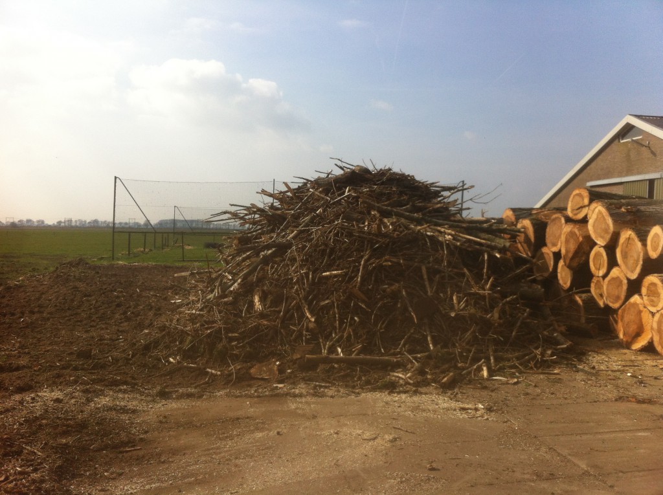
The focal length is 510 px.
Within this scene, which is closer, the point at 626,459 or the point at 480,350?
the point at 626,459

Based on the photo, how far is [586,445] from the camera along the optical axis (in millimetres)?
4207

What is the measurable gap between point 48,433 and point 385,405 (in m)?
2.99

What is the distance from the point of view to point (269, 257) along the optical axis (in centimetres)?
800

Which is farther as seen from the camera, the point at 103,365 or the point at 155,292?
the point at 155,292

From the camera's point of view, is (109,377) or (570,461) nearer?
(570,461)

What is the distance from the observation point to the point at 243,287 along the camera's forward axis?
7645 mm

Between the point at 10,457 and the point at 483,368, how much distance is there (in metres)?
4.82

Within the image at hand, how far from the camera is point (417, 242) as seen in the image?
25.4 ft

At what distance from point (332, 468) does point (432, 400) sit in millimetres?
1802

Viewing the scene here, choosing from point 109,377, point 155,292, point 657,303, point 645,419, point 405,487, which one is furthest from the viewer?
point 155,292

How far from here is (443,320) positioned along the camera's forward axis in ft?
22.5

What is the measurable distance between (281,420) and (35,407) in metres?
2.27

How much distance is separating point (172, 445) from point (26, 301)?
293 inches

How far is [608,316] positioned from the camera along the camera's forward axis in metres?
8.16

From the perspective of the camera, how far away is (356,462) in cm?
383

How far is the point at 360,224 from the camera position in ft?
26.1

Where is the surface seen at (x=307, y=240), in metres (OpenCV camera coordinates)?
(-0.38, -0.11, 7.95)

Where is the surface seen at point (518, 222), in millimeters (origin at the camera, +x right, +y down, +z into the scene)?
(3524, -476, 9625)

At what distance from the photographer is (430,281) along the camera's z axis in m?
7.22

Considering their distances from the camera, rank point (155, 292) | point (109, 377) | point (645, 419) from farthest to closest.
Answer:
1. point (155, 292)
2. point (109, 377)
3. point (645, 419)

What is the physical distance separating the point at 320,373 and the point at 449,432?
77.2 inches

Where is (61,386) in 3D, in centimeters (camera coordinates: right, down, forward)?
(-284, 146, 536)
